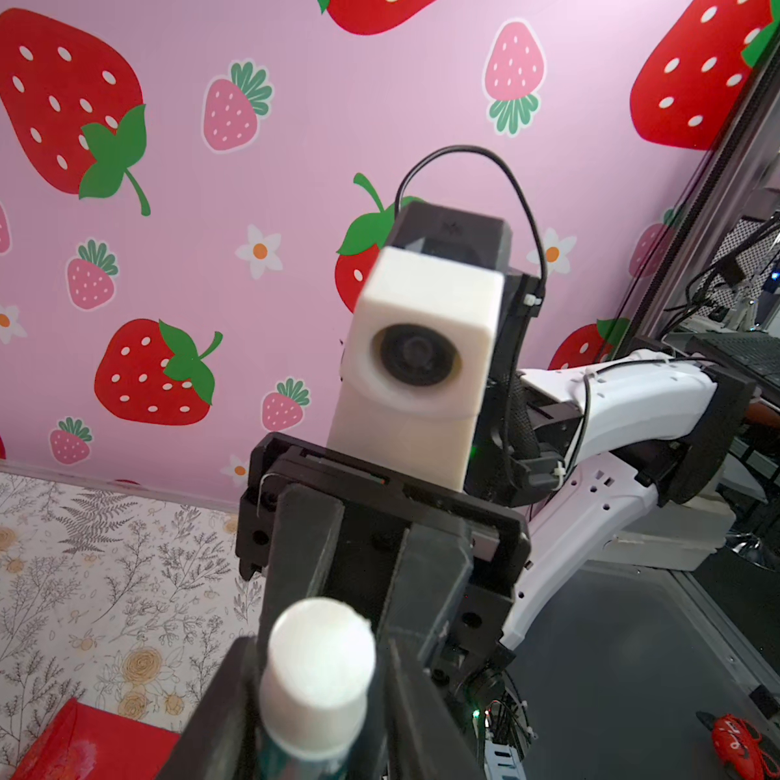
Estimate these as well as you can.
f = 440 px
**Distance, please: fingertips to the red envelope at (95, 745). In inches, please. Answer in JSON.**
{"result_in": 17.2}

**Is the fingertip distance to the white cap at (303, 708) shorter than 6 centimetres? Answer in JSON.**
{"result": true}

